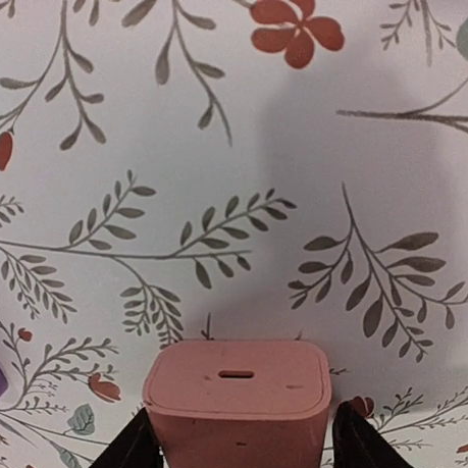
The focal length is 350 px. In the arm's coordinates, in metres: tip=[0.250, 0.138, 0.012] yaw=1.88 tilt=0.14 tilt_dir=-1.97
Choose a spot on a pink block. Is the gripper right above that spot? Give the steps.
Pink block: at (239, 407)
Where the gripper would land: (246, 422)
Gap right in the picture: about 0.000 m
Gap up in the picture: about 0.024 m
Picture right, in the arm's axes = (cos(yaw), sin(yaw)) = (cos(1.88), sin(1.88)) = (-0.304, 0.953)
Picture up, in the arm's axes = (-sin(yaw), cos(yaw)) = (-0.953, -0.304)
Move = gap right * picture right + gap up * picture up = 0.000 * (-0.304, 0.953) + 0.024 * (-0.953, -0.304) = (-0.023, -0.007) m
Goal = tip + move = (0.250, 0.138) + (-0.023, -0.007) = (0.227, 0.131) m
Length of the move = sqrt((-0.023)^2 + (-0.007)^2) = 0.024 m
Lined up (within 0.02 m)? 0.024 >= 0.02, so no
